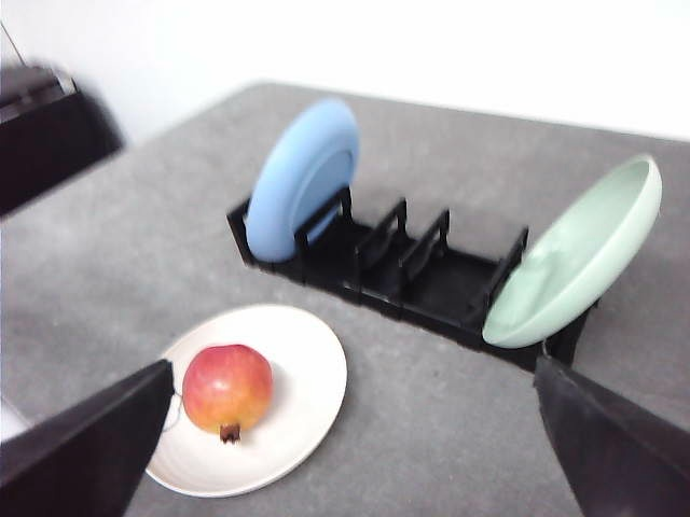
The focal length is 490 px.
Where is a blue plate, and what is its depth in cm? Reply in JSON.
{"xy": [309, 164], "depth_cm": 49.6}
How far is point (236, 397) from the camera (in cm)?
40.5
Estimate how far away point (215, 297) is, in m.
0.591
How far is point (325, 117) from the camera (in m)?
0.503
